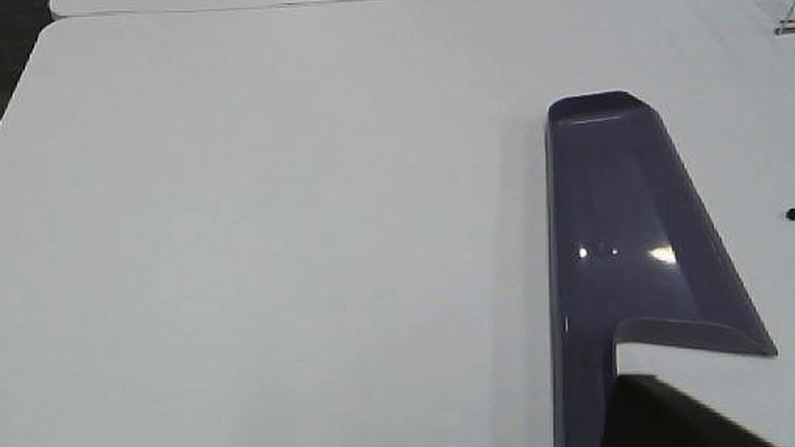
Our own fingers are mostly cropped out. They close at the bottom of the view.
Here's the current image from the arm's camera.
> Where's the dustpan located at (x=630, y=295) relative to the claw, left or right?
Right.
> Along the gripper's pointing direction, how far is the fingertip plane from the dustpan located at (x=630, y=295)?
0.299 meters.
